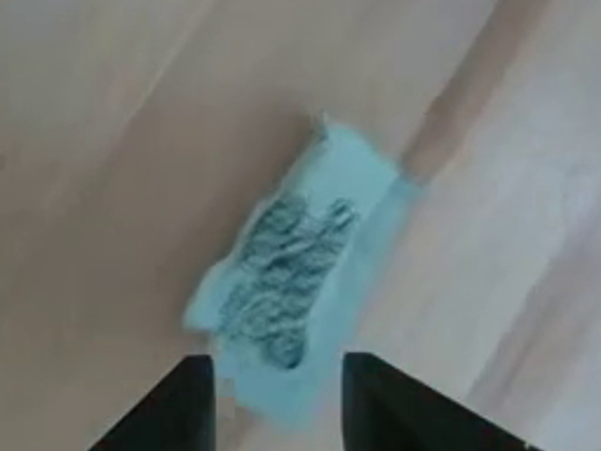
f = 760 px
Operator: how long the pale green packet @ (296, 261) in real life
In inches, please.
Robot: 2.0
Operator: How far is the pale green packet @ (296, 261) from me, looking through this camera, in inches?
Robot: 5.1
